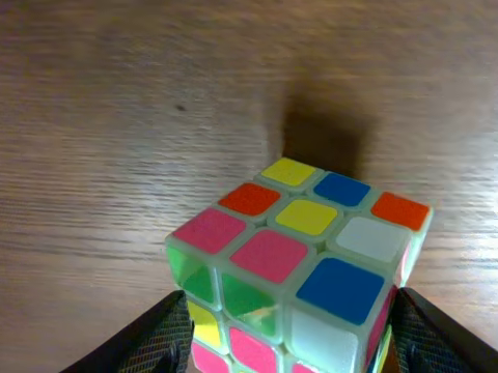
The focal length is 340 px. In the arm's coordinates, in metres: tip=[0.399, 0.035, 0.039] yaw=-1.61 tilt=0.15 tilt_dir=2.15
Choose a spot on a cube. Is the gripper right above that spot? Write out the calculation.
Cube: pixel (300, 263)
Spot straight below the gripper: (292, 306)
Error right in the picture ≈ 0.002 m
Error up in the picture ≈ 0.021 m
Picture right, in the arm's axes = (cos(yaw), sin(yaw)) = (cos(-1.61), sin(-1.61)) = (-0.039, -0.999)
Picture up, in the arm's axes = (-sin(yaw), cos(yaw)) = (0.999, -0.039)
Move = error right × picture right + error up × picture up = 0.002 × (-0.039, -0.999) + 0.021 × (0.999, -0.039) = (0.021, -0.003) m
Target = tip + move = (0.399, 0.035) + (0.021, -0.003) = (0.420, 0.032) m
Distance to move = √(0.021² + (-0.003)²) = 0.021 m
Lined up (within 0.02 m)? 0.021 ≥ 0.02, so no
